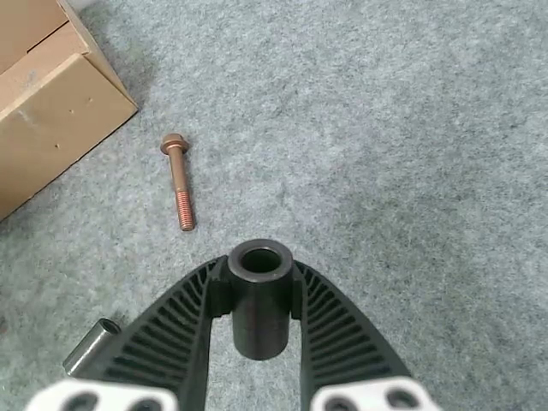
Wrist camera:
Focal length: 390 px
What's the depth to the black sleeve at column 259, row 329? -> roughly 125 millimetres
Estimate the camera's range to the loose bolt at column 178, row 181. -> roughly 277 millimetres
Along the viewing direction, how far away is point column 149, row 211? -> roughly 287 millimetres
Estimate the distance between the camera and point column 112, row 260. -> roughly 279 millimetres
Less than 200 millimetres between the lens and point column 303, row 163? (yes/no) -> no
distance from camera to point column 392, row 163? -> roughly 245 millimetres
